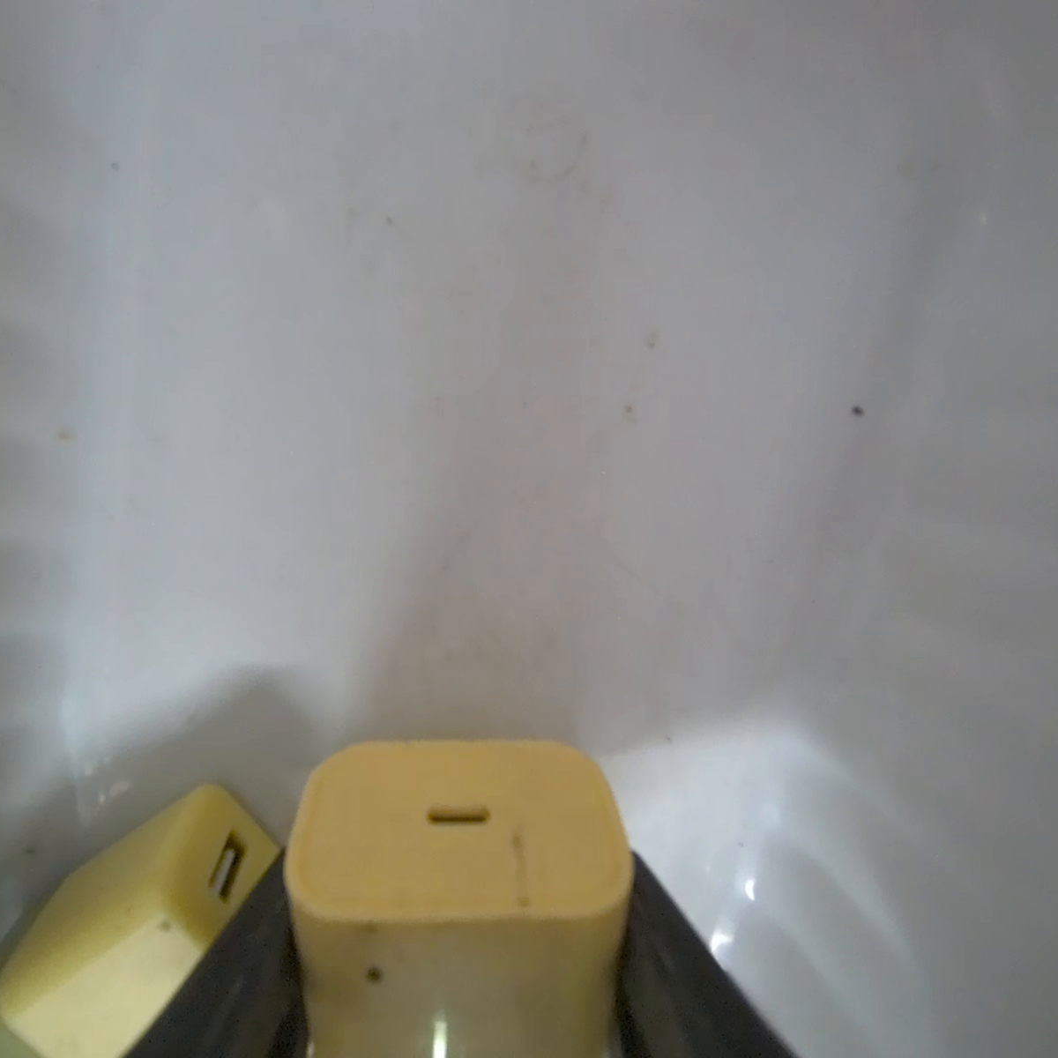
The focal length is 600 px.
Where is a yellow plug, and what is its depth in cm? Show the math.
Pixel: (458, 857)
Edges: (290, 899), (628, 899)
Size in the image = 628 − 290 = 338 px
Real size ≈ 3.9 cm
Depth = focal length × real size ÷ size in the image = 600 × 3.9 ÷ 338 = 6.9 cm
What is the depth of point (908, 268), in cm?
9.1
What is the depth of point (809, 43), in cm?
8.3
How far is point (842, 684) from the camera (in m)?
0.10
